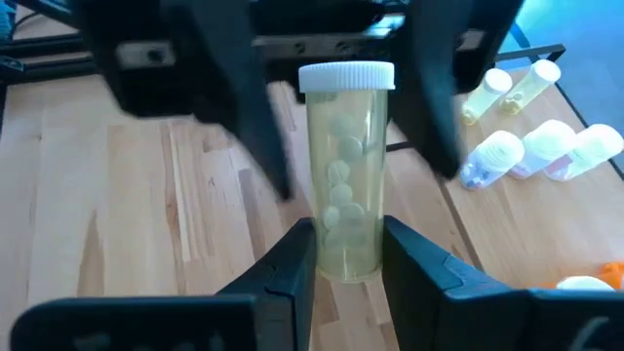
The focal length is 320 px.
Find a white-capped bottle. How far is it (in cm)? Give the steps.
Position in the image: (549, 141)
Endpoints: (529, 132), (549, 164)
Span in pixels = sqrt((549 - 529)^2 + (164 - 132)^2) = 38 px
True span ≈ 3.4 cm
Depth = focal length * true span / span in pixels = 320 * 3.4 / 38 = 28.6 cm
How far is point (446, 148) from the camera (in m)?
0.102
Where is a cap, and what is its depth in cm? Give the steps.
Position in the image: (330, 77)
Endpoints: (299, 78), (393, 74)
Span in pixels = sqrt((393 - 299)^2 + (78 - 74)^2) = 94 px
True span ≈ 2.7 cm
Depth = focal length * true span / span in pixels = 320 * 2.7 / 94 = 9.2 cm
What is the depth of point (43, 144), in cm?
44.4
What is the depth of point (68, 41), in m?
0.498
